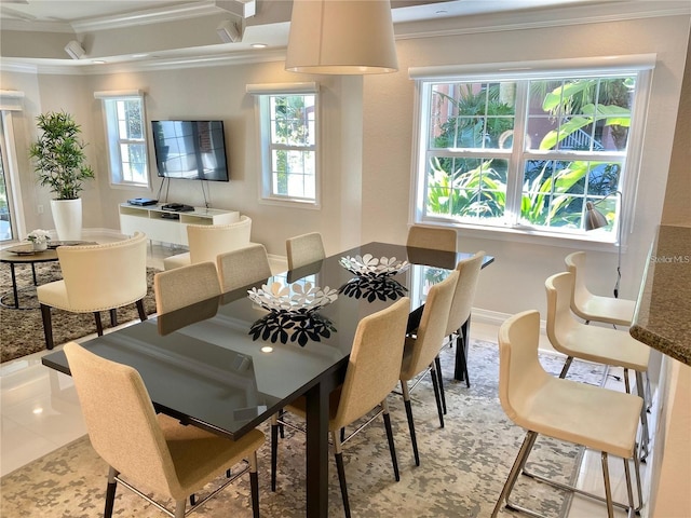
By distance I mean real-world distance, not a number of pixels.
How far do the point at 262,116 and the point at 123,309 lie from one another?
2.71m

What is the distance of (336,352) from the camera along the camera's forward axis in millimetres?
1884

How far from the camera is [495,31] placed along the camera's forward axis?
150 inches

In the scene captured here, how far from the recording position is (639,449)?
245 centimetres

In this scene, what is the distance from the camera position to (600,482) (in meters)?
2.29

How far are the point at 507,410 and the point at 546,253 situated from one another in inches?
97.5

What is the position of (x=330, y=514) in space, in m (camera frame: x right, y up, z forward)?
(-0.06, -1.06, 2.08)

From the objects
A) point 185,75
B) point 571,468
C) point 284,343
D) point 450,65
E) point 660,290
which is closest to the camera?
point 660,290

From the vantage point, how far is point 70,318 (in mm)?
4199

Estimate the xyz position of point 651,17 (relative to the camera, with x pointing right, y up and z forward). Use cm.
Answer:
(199, 157, 327)

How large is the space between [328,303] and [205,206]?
4.62m

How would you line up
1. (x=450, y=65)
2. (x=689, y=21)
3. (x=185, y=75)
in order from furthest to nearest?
(x=185, y=75) → (x=450, y=65) → (x=689, y=21)

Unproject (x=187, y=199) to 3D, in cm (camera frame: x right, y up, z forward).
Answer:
(-213, 81, 677)

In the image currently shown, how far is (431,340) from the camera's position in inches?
91.7

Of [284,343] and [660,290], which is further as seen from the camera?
[284,343]

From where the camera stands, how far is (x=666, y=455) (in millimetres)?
1256

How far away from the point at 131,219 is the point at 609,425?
20.8ft

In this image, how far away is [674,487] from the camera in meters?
1.25

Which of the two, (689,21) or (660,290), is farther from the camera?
(689,21)

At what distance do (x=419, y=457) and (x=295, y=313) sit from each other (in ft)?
3.15

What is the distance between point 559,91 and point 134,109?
19.0ft

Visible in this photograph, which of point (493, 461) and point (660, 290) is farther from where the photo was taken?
point (493, 461)

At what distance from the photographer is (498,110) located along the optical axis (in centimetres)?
401
